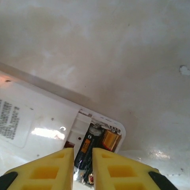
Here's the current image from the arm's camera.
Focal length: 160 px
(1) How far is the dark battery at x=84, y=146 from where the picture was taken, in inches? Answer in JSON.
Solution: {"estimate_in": 4.2}
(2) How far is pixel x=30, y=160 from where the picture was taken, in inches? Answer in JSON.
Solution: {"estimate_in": 4.2}
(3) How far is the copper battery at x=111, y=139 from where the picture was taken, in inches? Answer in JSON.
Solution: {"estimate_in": 4.1}
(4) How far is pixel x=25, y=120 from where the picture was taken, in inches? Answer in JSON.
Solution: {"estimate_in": 4.1}
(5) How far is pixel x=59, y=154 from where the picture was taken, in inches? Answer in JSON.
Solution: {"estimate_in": 3.1}
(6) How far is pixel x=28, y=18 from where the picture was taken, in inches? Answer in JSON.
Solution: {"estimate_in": 4.4}
